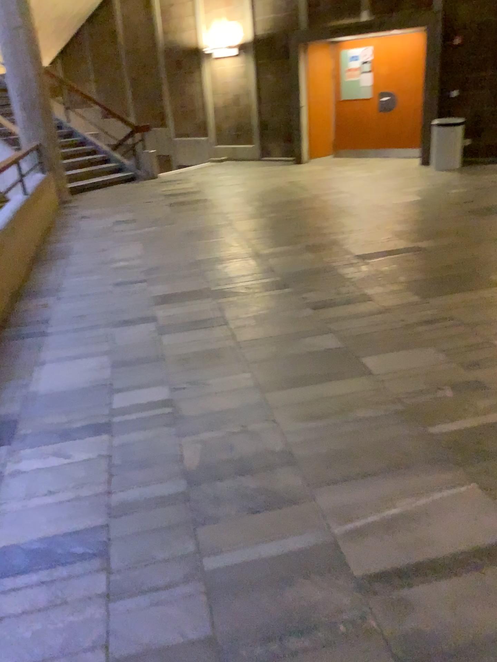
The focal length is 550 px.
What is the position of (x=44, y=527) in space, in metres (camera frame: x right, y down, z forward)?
(-0.75, 0.75, 2.01)

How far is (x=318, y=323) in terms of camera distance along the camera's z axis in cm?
349

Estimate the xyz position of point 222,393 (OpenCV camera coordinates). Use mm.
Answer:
(-126, 354, 2791)

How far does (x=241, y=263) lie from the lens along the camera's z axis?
4.75m

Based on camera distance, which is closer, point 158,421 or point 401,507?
point 401,507

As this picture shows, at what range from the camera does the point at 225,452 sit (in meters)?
2.34

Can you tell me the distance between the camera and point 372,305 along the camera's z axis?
12.1ft

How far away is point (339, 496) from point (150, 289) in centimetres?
275

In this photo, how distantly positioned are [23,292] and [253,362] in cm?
240

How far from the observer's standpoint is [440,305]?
3.58 meters

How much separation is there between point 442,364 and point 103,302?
252 centimetres

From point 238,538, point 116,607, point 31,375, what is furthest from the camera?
point 31,375

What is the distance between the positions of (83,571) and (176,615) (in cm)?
38

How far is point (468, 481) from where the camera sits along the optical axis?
2053 millimetres

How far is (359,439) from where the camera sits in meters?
2.35

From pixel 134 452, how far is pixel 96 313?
1832 millimetres

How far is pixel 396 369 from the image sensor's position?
287 centimetres

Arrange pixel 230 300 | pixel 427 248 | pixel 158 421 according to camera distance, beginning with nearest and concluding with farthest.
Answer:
pixel 158 421 → pixel 230 300 → pixel 427 248

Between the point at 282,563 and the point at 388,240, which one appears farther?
the point at 388,240

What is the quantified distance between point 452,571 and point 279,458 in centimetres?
80

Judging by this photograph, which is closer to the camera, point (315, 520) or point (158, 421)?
point (315, 520)

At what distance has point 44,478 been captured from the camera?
228 centimetres

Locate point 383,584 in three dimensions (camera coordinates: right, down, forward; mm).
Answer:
(413, 794, 1666)
